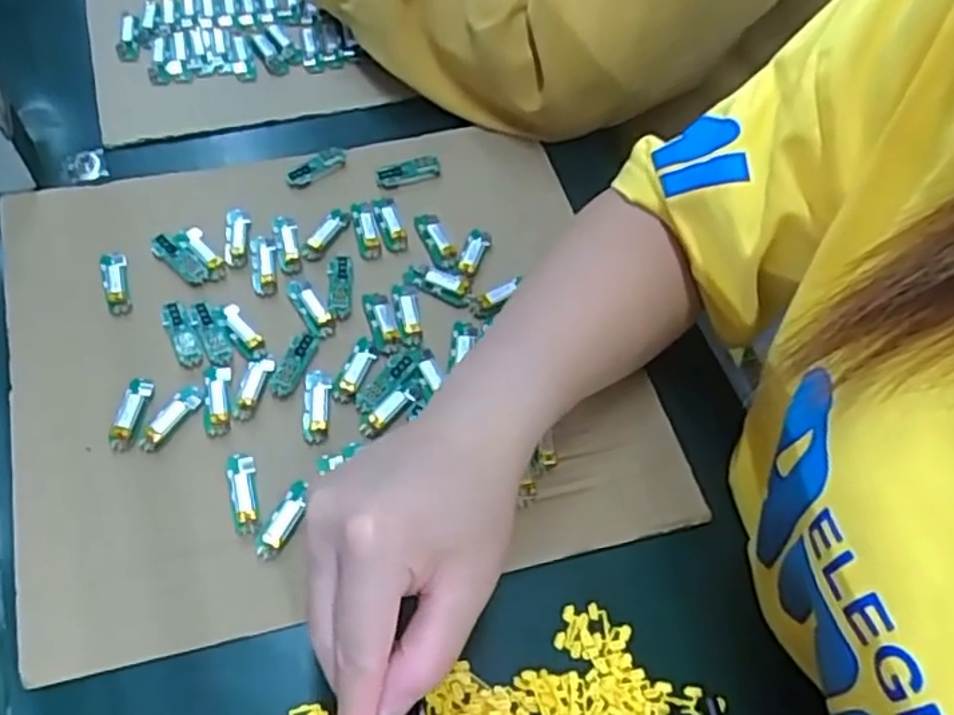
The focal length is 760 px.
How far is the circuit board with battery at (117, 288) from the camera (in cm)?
43.9
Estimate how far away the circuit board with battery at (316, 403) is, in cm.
41.1
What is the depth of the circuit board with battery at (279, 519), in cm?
38.3
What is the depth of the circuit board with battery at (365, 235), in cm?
46.6
